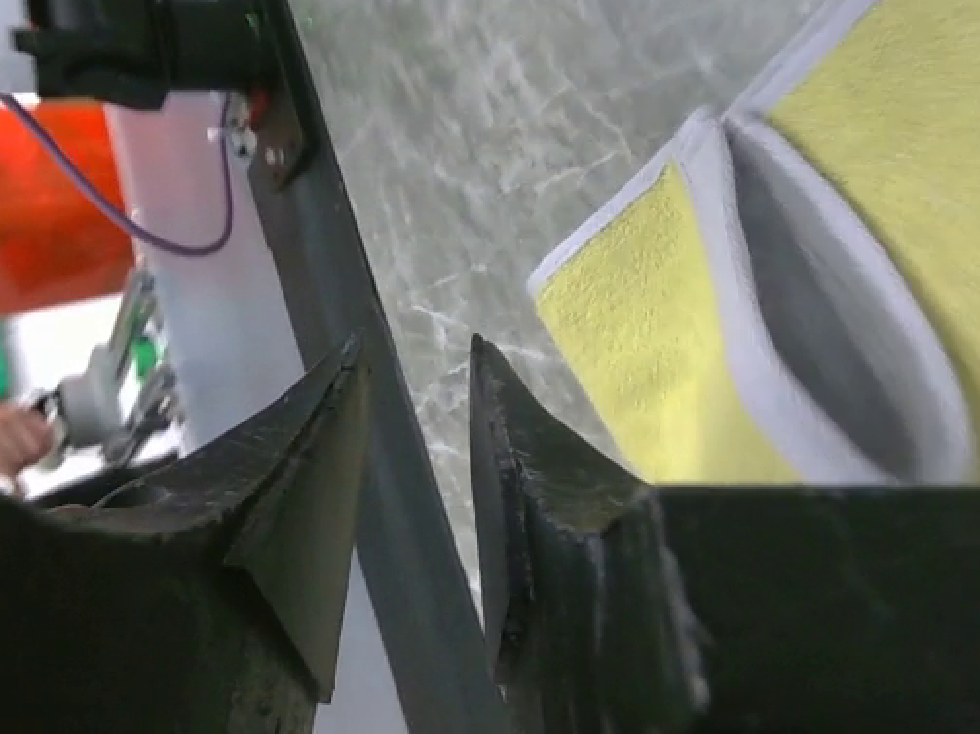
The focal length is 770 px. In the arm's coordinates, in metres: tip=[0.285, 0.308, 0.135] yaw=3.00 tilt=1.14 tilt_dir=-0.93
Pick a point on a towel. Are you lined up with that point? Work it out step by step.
Towel: pixel (864, 343)
Spot straight below the gripper: (734, 299)
Offset right in the image ~ 0.022 m
Offset up in the image ~ -0.011 m
Image right, in the arm's axes = (cos(yaw), sin(yaw)) = (cos(3.00), sin(3.00)) = (-0.990, 0.141)
Image up, in the arm's axes = (-sin(yaw), cos(yaw)) = (-0.141, -0.990)
Move = offset right * image right + offset up * image up = 0.022 * (-0.990, 0.141) + (-0.011) * (-0.141, -0.990) = (-0.020, 0.014) m
Goal = tip + move = (0.285, 0.308) + (-0.020, 0.014) = (0.265, 0.322) m
Distance to move = sqrt((-0.020)**2 + 0.014**2) = 0.024 m
Lined up (within 0.02 m)? 0.024 >= 0.02, so no
